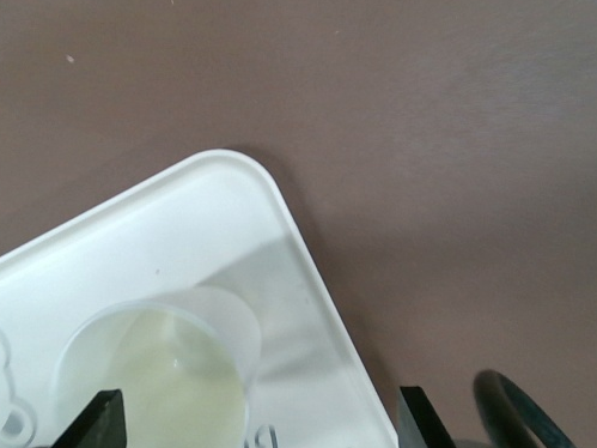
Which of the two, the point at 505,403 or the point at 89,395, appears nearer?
the point at 505,403

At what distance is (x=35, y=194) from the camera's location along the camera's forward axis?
26.1 cm

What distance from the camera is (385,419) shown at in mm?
244

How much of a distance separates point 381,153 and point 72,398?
0.670 ft

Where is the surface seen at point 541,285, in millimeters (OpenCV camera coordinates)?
(123, 31, 236)

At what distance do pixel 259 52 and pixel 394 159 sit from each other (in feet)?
0.30

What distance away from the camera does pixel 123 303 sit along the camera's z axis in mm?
255

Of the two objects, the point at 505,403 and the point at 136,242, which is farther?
the point at 136,242

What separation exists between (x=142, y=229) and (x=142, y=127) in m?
0.06

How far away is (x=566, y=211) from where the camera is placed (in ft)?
0.76

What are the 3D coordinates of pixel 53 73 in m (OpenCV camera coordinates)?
(-0.137, -0.084, 0.255)

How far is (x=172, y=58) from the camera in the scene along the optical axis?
24.8 centimetres

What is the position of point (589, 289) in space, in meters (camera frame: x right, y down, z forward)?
(0.146, 0.033, 0.234)

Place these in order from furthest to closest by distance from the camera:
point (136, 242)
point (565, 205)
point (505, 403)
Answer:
point (136, 242), point (565, 205), point (505, 403)

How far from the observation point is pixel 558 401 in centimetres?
23.9

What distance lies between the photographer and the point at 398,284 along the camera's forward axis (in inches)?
9.58

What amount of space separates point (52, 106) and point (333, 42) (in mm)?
160

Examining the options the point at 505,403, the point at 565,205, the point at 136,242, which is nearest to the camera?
the point at 505,403

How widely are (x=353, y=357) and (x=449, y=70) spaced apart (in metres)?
0.15

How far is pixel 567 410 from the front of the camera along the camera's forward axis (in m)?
0.24

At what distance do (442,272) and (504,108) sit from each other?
8.8 centimetres

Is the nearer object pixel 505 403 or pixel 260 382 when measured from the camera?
pixel 505 403

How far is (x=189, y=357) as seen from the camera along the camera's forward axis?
0.820 feet
